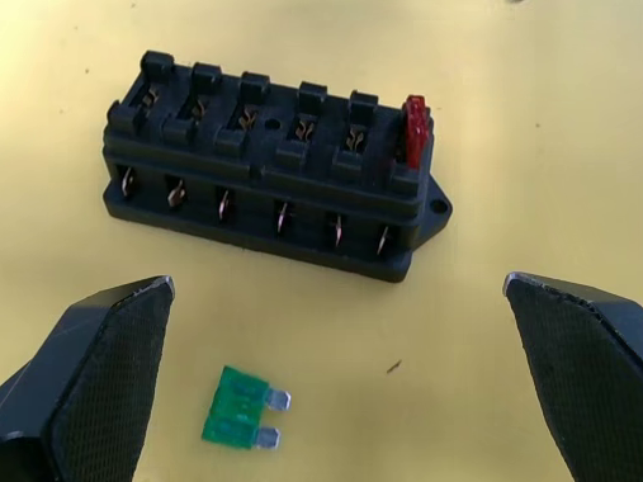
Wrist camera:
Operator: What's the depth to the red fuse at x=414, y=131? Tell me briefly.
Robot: Looks like 137 millimeters.
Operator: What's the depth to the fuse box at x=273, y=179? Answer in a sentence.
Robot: I'd estimate 138 millimeters.
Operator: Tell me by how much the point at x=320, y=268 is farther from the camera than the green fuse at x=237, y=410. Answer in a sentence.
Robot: It's 30 millimeters deeper.
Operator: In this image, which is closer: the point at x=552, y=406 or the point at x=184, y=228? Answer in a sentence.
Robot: The point at x=552, y=406 is in front.
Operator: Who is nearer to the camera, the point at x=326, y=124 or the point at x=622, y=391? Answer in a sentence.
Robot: The point at x=622, y=391 is nearer.
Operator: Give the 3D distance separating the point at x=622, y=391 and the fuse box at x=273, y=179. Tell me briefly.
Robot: roughly 94 millimeters
